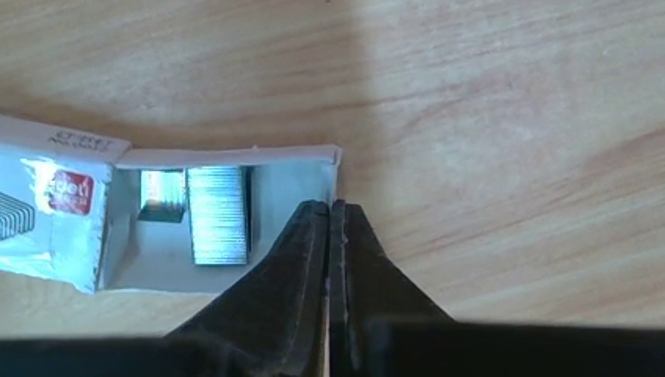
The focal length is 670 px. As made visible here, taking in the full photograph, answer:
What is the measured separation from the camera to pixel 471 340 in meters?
0.035

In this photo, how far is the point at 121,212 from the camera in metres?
0.143

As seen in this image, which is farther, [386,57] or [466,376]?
[386,57]

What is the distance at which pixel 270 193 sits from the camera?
0.497 ft

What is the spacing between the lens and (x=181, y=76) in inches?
5.86

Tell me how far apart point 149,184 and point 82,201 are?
16mm

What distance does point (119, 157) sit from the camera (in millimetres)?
140

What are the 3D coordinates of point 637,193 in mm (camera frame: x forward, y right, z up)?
(159, 72, -1)

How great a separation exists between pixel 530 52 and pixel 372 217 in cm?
5.2

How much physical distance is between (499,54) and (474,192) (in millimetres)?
32

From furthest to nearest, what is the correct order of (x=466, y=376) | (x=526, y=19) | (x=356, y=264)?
(x=526, y=19)
(x=356, y=264)
(x=466, y=376)

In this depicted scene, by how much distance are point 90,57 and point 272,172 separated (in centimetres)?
4.8

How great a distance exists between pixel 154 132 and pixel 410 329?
12.8 cm

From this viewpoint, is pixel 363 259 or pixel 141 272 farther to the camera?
pixel 141 272

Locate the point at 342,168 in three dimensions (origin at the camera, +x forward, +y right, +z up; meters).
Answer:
(0.156, 0.002, 0.005)

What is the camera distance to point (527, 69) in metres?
0.149

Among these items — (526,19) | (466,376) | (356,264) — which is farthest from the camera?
(526,19)

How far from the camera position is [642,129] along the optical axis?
0.154 meters

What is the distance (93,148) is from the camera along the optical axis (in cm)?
14.1

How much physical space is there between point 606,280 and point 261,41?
0.330 feet

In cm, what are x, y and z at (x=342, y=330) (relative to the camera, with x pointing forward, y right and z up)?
(8.2, 0.1, -1.7)

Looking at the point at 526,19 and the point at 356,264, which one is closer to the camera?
the point at 356,264

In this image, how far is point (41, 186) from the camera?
13.5cm
